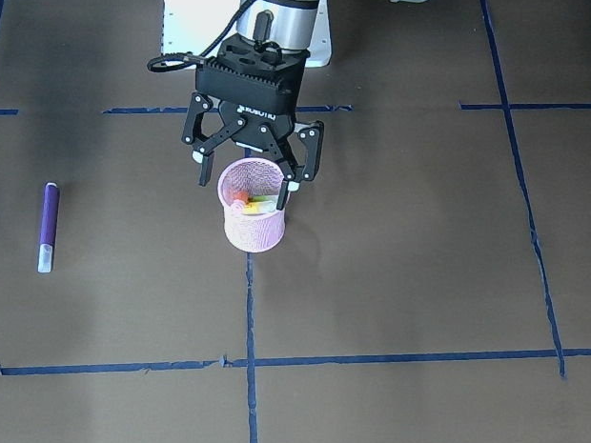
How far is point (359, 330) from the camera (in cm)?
85.8
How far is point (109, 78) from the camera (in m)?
1.009
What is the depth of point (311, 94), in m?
1.012
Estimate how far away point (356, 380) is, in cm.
83.1
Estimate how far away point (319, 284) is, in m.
0.885
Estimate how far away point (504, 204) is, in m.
0.956
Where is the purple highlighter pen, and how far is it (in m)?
(49, 235), 0.882 m
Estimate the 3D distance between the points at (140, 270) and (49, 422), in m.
0.224
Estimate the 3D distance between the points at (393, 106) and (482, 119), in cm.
13.9
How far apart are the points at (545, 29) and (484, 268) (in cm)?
46.5
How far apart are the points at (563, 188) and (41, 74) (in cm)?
80.5
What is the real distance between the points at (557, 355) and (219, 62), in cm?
56.6
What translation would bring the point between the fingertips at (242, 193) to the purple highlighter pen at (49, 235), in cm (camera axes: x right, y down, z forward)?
-27.0, 3.8, 13.6
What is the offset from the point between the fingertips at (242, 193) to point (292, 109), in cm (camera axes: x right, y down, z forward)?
5.7, -7.7, -7.3
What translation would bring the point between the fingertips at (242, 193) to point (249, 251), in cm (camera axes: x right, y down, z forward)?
-0.3, 5.9, 14.9
